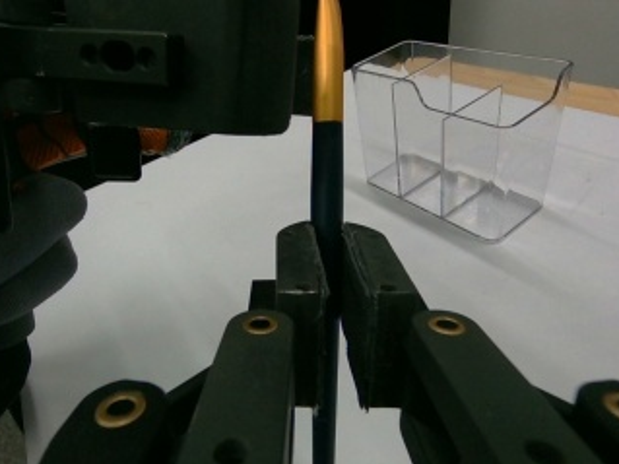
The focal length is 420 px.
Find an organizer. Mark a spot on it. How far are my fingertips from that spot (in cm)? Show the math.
Where the fingertips would meet: pixel (323, 257), depth ≈ 11.2 cm
Organizer: pixel (449, 173), depth ≈ 27.8 cm
Ahead = object depth − fingertip depth = 27.8 − 11.2 = 16.6 cm
Right of the fingertips ≈ 9.6 cm
Down from the fingertips ≈ -4.5 cm
Total distance = √(ahead² + right² + down²) = √(16.6² + 9.6² + (-4.5)²) = 19.7 cm
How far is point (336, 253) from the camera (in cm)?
8.7
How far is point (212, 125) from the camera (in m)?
0.072
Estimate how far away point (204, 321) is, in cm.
28.2
